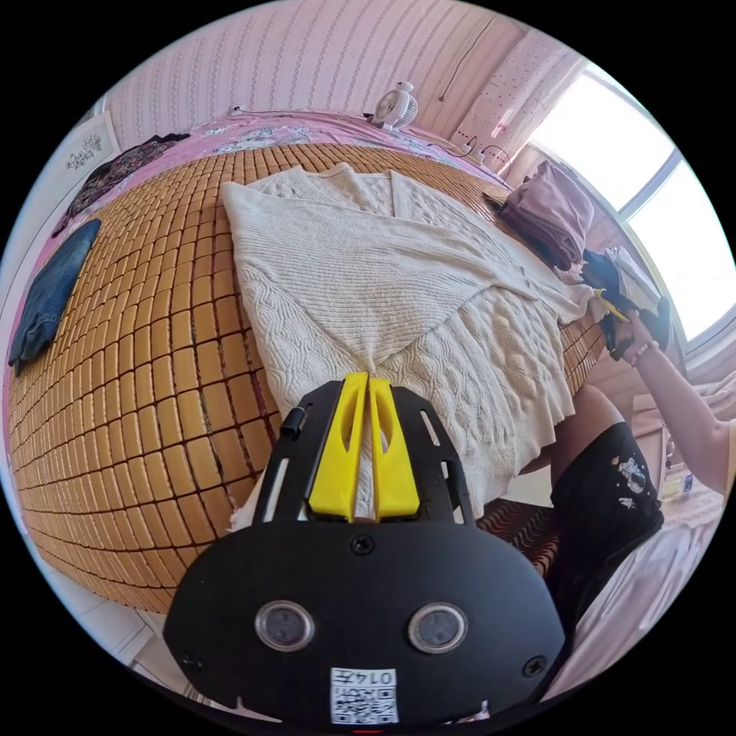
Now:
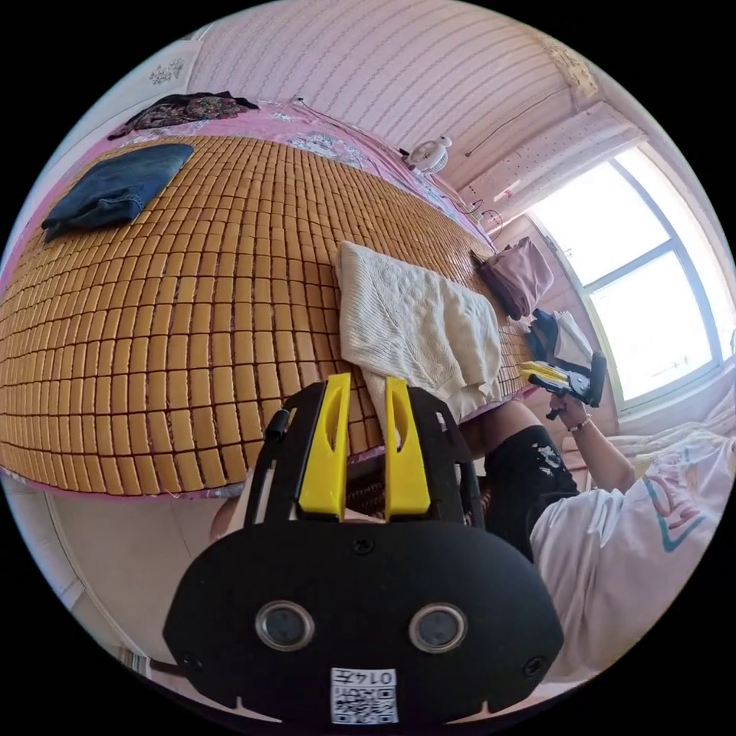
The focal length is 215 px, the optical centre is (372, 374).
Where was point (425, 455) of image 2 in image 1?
on the gripper
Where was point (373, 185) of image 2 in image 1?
[326, 152]
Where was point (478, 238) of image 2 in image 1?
[486, 179]
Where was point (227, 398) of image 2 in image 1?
[153, 542]
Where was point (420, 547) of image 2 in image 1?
on the gripper
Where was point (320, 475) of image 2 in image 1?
moved
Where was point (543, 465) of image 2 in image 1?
[628, 495]
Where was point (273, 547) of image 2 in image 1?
on the gripper
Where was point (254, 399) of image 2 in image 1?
[176, 544]
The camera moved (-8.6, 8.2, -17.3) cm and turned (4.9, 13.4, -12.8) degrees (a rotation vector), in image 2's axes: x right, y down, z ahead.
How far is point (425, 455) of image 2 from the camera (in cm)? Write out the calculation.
Match in image 1: it moves with the camera, so can't triangulate
Depth ≈ 7.6 cm
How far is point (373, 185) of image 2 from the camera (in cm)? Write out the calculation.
Match in image 1: (326, 152)
Lens distortion: too large to triangulate
Depth ≈ 57.6 cm
